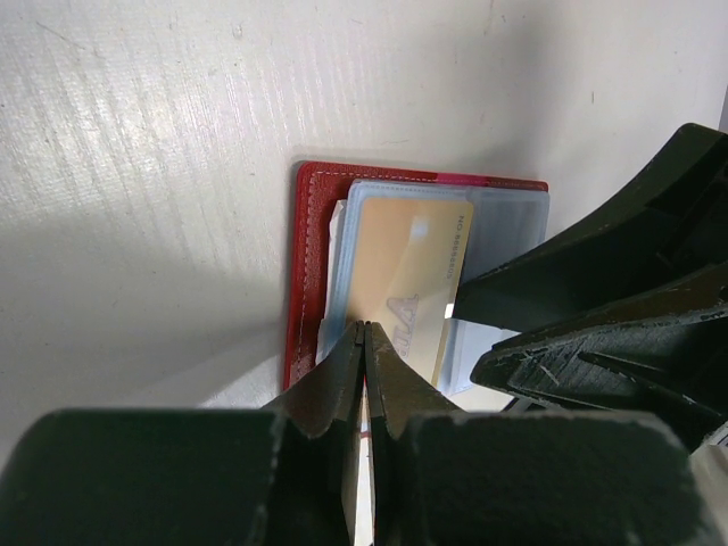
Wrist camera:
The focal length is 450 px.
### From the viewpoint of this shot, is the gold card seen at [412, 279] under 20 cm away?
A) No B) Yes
B

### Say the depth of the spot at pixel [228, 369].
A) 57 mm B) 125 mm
B

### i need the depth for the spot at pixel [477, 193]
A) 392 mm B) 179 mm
B

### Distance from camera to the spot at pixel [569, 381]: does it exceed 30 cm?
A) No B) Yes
A

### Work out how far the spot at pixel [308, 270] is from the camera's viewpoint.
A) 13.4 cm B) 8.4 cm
A

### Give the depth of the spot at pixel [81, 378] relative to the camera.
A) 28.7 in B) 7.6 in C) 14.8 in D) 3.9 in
D

